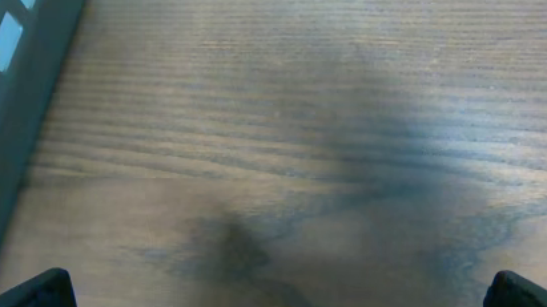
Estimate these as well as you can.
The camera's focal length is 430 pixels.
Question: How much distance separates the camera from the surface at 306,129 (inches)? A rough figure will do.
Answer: 8 inches

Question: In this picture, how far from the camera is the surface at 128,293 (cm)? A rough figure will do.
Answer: 18 centimeters

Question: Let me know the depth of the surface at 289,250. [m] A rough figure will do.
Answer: 0.18 meters

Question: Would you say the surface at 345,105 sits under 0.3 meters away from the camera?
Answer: Yes

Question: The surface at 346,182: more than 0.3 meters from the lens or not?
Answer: No

